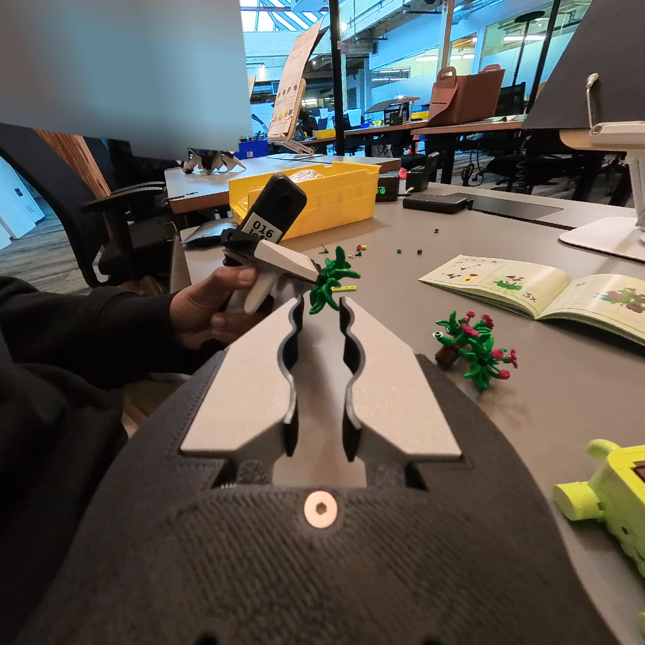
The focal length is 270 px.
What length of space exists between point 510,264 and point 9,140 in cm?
134.1

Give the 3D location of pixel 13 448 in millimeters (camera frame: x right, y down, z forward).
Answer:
(-177, 72, 155)

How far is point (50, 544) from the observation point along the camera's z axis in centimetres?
14.0

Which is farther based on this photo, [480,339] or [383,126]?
[383,126]

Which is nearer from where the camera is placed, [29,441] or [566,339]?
[29,441]

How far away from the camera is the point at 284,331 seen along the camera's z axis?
0.339 feet

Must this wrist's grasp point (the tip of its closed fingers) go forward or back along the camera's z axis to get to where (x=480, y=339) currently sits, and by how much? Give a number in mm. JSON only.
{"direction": "forward", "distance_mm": 57}

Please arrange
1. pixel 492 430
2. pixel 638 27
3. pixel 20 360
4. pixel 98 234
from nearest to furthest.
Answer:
pixel 492 430 → pixel 20 360 → pixel 638 27 → pixel 98 234

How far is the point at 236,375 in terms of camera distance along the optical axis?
0.084 metres

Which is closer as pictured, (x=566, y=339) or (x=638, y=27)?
(x=566, y=339)

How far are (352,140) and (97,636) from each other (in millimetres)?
3556

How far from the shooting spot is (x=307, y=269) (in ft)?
0.590

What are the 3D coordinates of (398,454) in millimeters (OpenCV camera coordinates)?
(18, 31, 64)

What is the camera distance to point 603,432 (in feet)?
0.581

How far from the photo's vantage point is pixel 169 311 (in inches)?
10.12

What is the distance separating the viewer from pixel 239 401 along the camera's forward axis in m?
0.076

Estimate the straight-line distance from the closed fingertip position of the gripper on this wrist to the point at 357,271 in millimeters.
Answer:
268

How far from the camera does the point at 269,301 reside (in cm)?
26.0

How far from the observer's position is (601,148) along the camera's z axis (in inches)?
13.79

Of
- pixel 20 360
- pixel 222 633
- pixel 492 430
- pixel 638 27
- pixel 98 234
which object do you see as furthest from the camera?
pixel 98 234

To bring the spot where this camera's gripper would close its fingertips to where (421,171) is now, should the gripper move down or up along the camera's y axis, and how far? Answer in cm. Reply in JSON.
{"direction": "up", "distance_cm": 39.6}

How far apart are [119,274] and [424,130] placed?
87.06 inches

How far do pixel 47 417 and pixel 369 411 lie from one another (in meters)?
0.235

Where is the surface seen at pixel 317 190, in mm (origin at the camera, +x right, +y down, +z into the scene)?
(-9, -254, 523)

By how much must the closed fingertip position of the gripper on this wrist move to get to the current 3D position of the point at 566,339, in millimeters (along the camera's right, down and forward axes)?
(223, 30, 94)

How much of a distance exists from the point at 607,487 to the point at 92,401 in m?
0.343

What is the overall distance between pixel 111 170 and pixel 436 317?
250.3 cm
